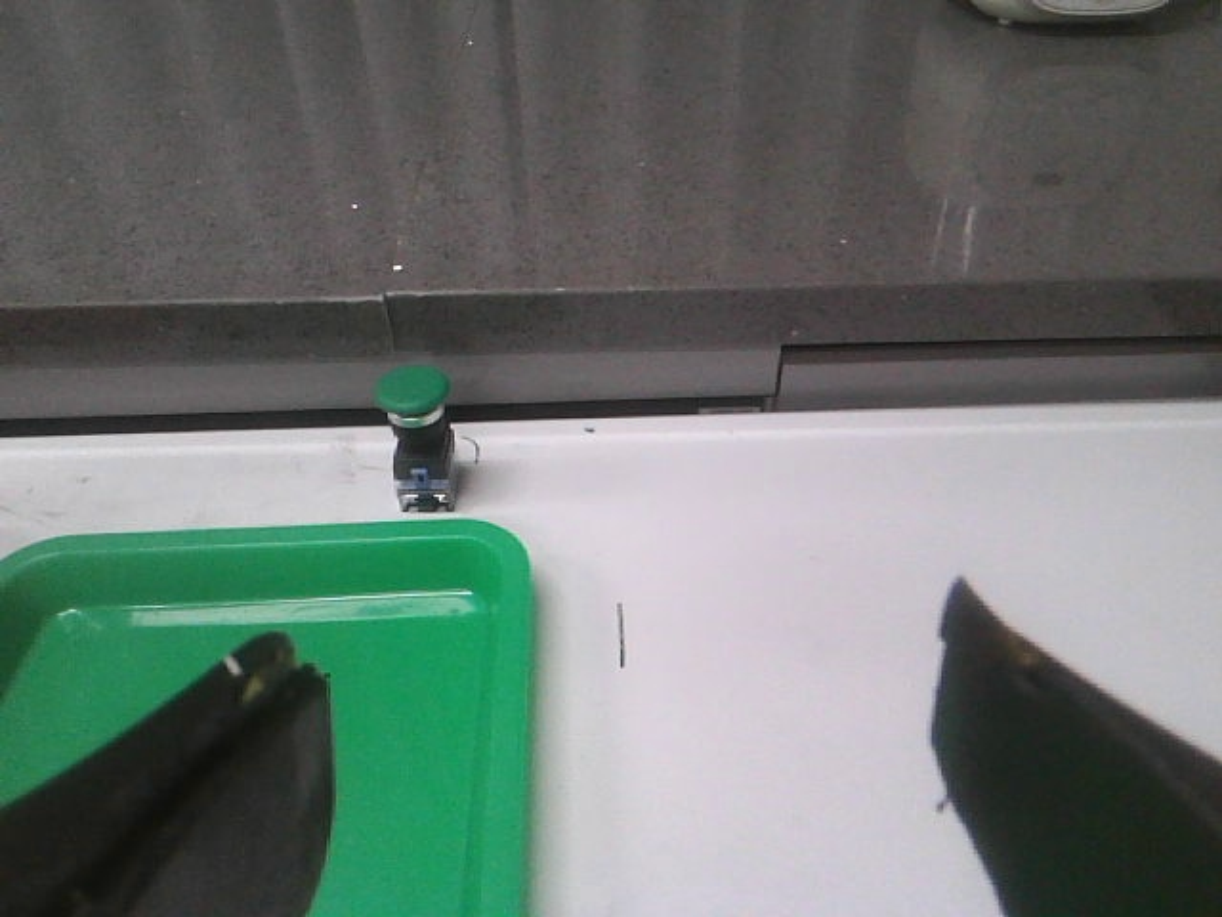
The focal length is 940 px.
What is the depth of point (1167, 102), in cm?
71.1
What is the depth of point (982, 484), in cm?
52.7
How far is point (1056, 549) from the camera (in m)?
0.49
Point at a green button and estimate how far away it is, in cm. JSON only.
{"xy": [409, 390], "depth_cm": 48.1}
